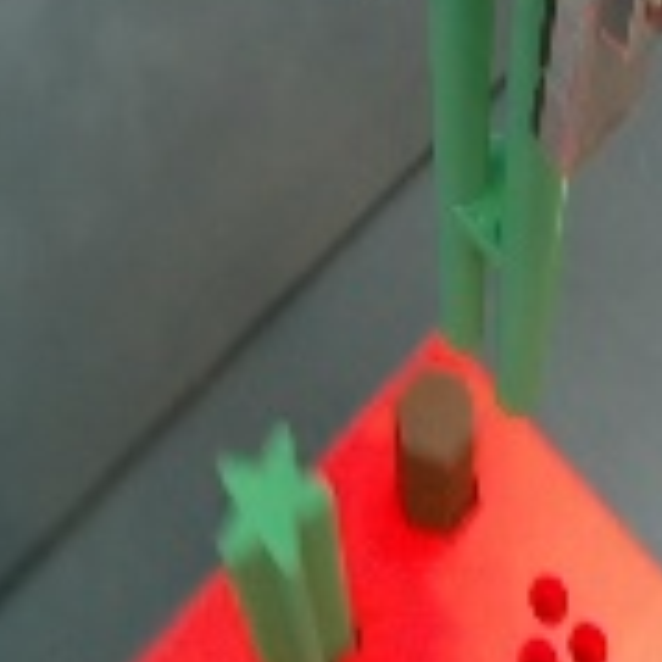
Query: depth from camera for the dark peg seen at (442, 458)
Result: 0.326 m
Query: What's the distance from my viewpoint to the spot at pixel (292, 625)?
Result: 0.310 m
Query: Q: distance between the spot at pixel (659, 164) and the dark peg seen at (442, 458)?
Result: 0.255 m
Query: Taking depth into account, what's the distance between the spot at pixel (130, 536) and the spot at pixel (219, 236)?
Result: 0.117 m
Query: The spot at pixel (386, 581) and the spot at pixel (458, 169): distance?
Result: 0.201 m
